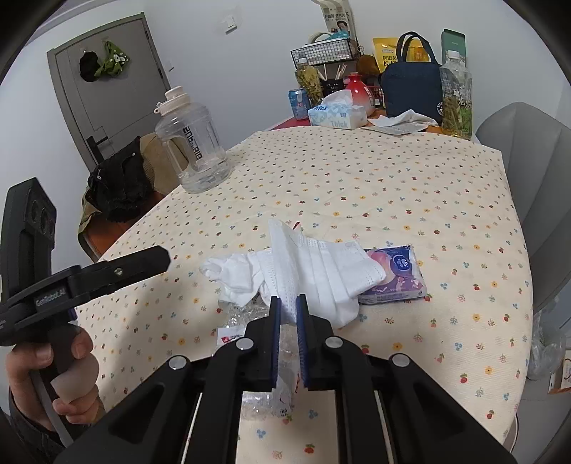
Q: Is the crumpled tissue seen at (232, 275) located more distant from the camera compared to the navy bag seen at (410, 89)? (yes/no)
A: no
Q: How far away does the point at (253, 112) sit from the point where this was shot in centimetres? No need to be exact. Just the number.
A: 111
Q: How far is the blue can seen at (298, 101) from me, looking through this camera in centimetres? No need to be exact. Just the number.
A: 61
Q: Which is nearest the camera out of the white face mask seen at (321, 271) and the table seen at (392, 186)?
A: white face mask
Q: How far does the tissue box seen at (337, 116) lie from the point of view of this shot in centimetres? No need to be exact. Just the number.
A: 46
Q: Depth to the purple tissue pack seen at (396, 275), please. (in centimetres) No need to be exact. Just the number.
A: 16
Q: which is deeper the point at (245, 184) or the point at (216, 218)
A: point at (245, 184)
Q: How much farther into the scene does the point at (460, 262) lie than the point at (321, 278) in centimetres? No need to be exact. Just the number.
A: 2
